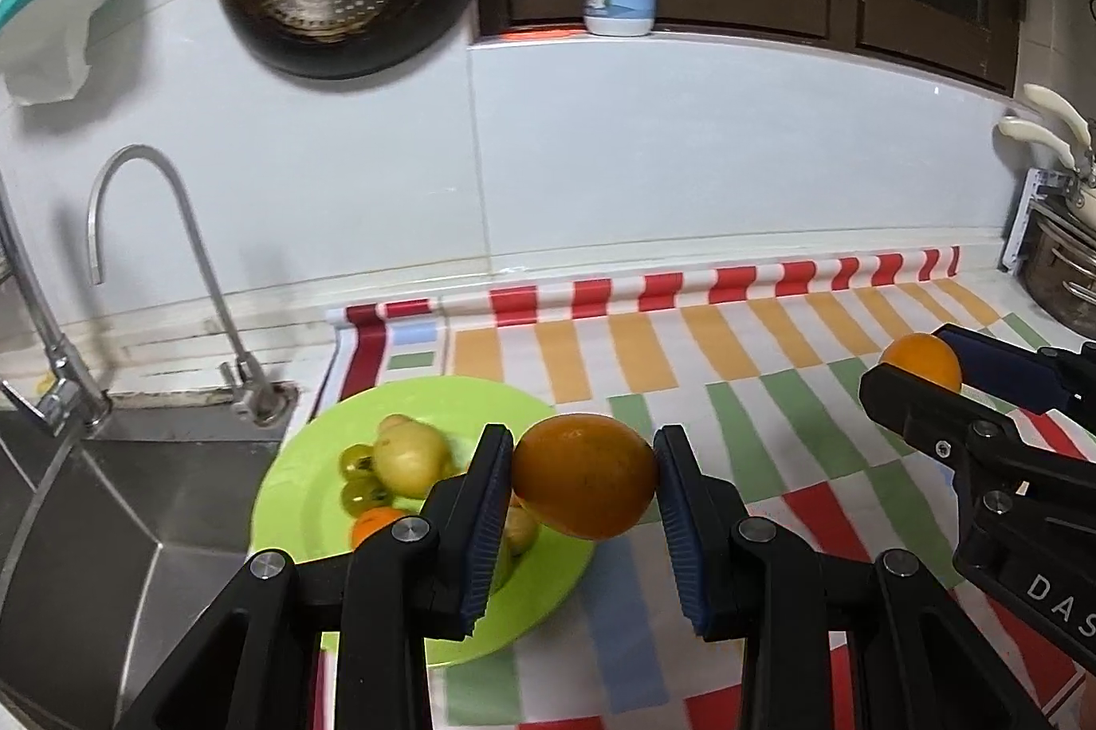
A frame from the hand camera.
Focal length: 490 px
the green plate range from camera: 25.3 cm
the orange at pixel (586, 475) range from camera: 10.4 cm
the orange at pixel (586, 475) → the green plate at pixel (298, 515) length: 25.1 cm
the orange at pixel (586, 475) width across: 3.4 cm
